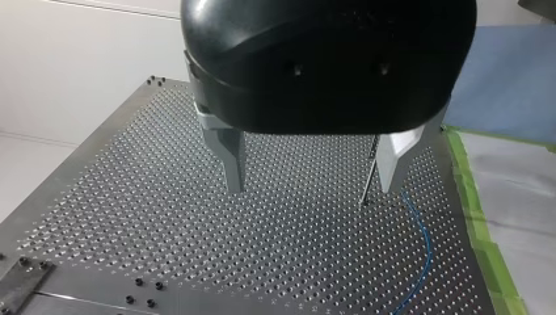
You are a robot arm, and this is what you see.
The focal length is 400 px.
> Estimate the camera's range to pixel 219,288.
58.7 centimetres
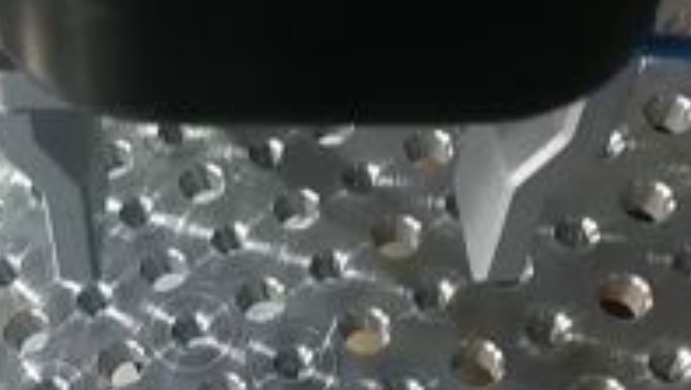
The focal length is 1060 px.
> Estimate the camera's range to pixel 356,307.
19.5 centimetres
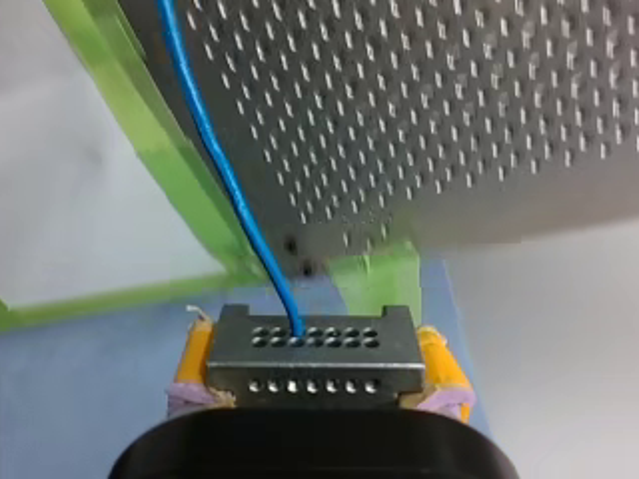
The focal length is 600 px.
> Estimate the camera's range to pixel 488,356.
61.3 centimetres
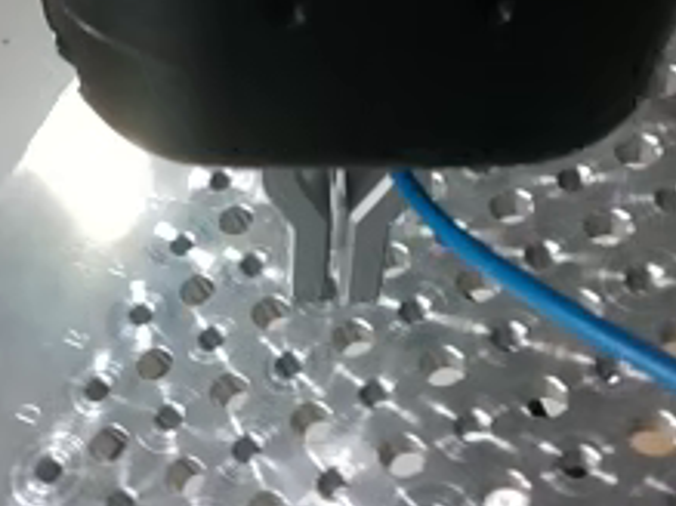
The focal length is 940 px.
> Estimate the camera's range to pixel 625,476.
17.1 centimetres
